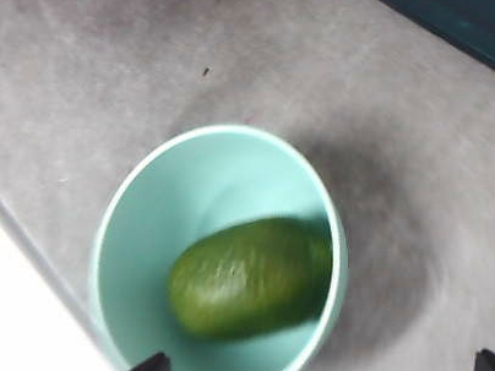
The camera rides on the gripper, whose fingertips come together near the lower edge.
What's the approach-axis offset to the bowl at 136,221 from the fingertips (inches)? The gripper's remaining advance to be level with the bowl at 136,221 is 5.7 inches.
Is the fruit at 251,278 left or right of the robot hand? Relative to the end effector, the fruit at 251,278 falls on the left.
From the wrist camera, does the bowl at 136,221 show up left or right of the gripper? Relative to the end effector, the bowl at 136,221 falls on the left.
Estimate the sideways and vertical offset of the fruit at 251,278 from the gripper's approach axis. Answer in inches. The sideways and vertical offset from the gripper's axis to the fruit at 251,278 is 1.2 inches left and 1.1 inches down.
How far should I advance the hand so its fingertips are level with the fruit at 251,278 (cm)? The approach depth from the fingertips to the fruit at 251,278 is about 10.6 centimeters.
